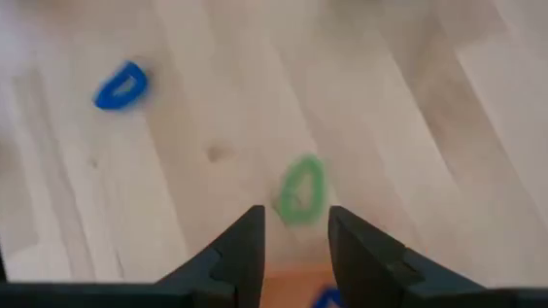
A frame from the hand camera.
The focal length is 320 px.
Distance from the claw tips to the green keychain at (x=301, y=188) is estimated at 17 centimetres.
